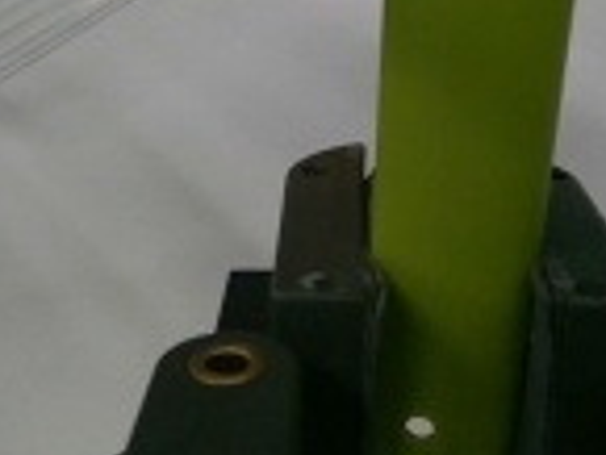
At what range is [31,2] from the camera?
0.30 metres

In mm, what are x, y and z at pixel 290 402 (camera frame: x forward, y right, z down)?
(66, -1, 12)

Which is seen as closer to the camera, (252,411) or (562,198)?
(252,411)

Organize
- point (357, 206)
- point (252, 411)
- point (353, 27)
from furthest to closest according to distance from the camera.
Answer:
point (353, 27)
point (357, 206)
point (252, 411)

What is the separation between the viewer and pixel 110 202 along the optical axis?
0.767 ft

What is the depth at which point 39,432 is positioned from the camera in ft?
0.65

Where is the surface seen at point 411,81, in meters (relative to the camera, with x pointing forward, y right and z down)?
(0.073, 0.009, -0.012)

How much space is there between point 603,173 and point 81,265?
126 mm

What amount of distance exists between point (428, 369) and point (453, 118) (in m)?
0.02

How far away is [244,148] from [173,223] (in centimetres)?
2.8

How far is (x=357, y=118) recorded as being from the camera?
0.24 metres

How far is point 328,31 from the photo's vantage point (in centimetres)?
26.0

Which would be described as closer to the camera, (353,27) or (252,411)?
(252,411)

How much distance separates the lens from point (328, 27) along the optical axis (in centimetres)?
26.1

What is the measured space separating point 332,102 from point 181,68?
4.9 centimetres

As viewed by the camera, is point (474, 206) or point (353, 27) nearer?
point (474, 206)

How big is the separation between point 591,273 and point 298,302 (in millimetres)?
25

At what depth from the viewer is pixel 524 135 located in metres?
0.07

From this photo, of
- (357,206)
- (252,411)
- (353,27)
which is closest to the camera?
(252,411)

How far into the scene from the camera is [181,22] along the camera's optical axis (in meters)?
0.28

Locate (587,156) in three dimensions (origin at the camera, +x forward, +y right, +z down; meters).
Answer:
(0.214, 0.068, -0.017)

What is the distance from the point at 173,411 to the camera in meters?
0.07
